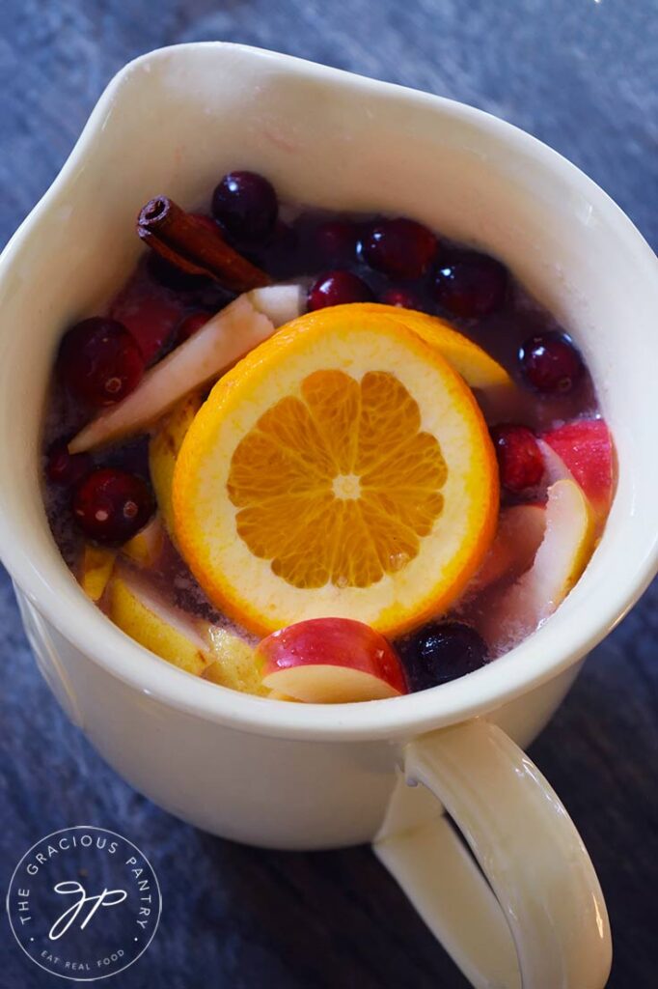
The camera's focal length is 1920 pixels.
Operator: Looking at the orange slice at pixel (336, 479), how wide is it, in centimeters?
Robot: 6.9 cm
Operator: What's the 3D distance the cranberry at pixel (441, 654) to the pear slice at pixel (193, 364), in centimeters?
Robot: 8.5 cm
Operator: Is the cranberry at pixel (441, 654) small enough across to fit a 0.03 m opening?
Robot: yes
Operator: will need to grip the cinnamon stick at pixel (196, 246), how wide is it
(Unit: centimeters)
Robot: 1.1 cm
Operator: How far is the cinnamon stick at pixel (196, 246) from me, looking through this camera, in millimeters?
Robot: 422 mm
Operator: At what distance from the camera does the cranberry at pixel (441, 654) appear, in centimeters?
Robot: 39.8 cm
